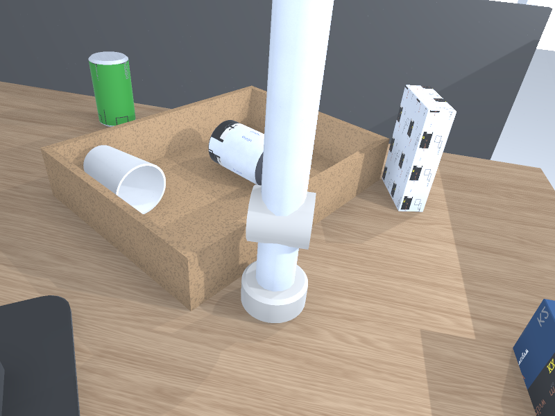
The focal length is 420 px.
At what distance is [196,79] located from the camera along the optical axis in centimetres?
114.5

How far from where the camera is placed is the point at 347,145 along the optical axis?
0.707 meters

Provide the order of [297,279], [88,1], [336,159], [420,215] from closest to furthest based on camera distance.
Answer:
[297,279], [420,215], [336,159], [88,1]

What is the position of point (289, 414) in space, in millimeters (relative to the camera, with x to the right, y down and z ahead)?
(10, 177, 363)

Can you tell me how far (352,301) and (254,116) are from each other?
0.469 m

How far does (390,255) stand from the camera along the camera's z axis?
546 millimetres

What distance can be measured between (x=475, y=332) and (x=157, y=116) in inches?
20.93

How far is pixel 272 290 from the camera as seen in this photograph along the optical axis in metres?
0.430

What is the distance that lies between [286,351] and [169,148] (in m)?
0.426

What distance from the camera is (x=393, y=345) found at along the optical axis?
0.430 meters

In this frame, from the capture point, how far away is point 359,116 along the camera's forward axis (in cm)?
110.7

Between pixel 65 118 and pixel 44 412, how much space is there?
2.015 feet

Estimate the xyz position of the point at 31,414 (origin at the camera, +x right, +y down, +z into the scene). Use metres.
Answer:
(-0.196, 0.164, 0.336)

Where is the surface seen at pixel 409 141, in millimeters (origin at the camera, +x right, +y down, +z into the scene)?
(187, -95, 596)

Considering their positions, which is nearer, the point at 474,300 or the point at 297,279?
the point at 297,279

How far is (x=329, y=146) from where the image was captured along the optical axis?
73.3 centimetres

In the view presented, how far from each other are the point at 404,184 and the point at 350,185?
76 millimetres

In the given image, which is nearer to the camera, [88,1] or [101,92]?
[101,92]

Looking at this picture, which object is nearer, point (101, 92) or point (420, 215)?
point (420, 215)

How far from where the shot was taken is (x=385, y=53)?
1009 millimetres

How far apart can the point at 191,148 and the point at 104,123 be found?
18.6 centimetres

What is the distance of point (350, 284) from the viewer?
0.497 meters

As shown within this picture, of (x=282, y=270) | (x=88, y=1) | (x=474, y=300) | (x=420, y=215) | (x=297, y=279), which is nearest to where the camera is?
(x=282, y=270)
